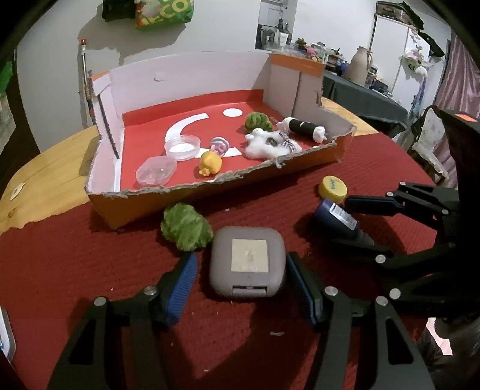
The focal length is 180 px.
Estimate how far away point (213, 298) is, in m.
0.109
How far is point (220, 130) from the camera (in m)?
0.239
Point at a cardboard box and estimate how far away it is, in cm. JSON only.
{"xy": [147, 91], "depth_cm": 21.7}
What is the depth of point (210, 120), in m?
0.259
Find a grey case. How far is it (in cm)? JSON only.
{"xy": [229, 283], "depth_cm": 9.9}
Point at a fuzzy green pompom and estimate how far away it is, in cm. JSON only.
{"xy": [255, 119], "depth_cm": 22.1}
